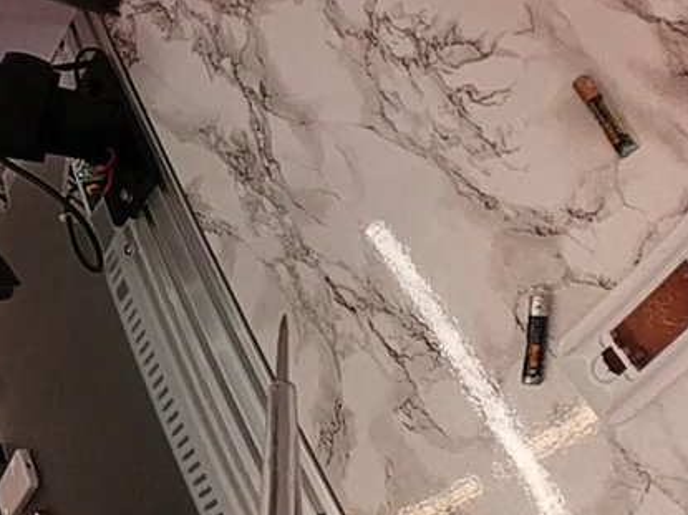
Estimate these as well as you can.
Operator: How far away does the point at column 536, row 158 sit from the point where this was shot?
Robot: It's 0.269 metres away.
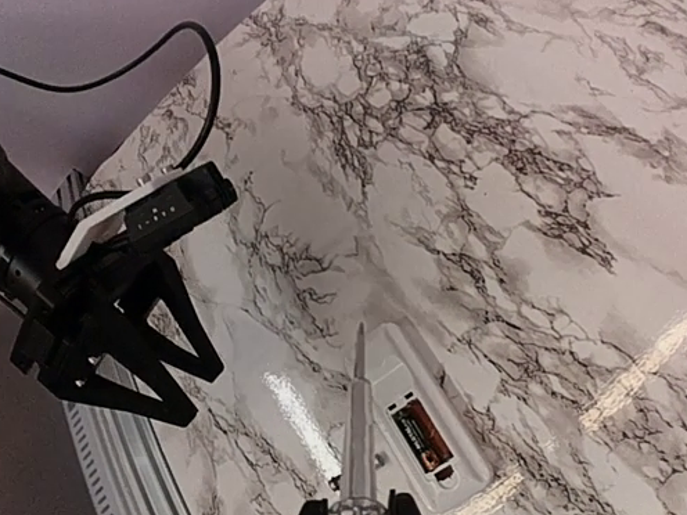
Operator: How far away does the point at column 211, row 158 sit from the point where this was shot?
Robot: It's 0.505 metres away.
